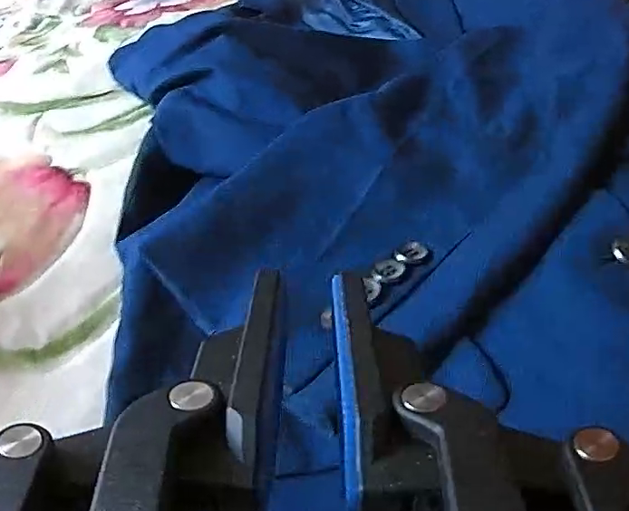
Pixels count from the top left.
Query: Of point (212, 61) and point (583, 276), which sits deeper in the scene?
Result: point (212, 61)
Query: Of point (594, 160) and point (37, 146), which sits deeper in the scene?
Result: point (37, 146)
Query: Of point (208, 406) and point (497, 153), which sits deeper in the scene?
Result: point (497, 153)
